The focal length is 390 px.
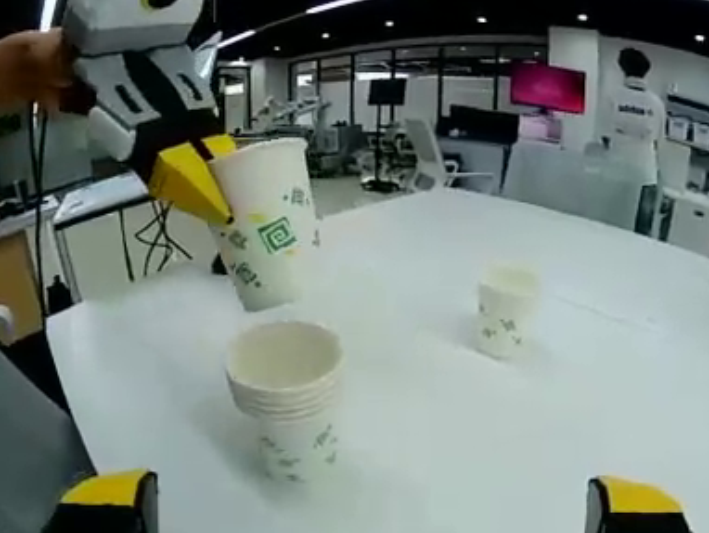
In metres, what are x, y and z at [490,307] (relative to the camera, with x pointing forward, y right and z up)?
(0.380, 0.139, -0.041)

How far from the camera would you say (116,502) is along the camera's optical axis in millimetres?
71

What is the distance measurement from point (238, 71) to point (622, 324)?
6403 mm

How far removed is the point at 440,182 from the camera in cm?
217.0

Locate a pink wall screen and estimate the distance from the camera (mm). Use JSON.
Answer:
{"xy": [548, 90], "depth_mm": 2555}

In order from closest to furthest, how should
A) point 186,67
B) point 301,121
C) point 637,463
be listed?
point 186,67 < point 637,463 < point 301,121

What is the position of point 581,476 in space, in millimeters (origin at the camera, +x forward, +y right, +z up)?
(238, 180, -165)

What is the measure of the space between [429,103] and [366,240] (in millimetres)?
5473

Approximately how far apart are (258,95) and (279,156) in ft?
20.992

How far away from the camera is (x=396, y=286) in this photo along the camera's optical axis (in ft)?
1.861

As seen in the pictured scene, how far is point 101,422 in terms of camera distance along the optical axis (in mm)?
293

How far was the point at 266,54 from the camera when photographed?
19.194ft

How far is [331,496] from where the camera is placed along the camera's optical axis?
24.2cm

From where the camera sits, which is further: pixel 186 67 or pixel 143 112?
pixel 186 67

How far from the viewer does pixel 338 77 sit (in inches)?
223.50

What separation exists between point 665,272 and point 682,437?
55.1 centimetres

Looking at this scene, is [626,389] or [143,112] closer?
[143,112]

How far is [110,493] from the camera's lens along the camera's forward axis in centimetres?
7.5
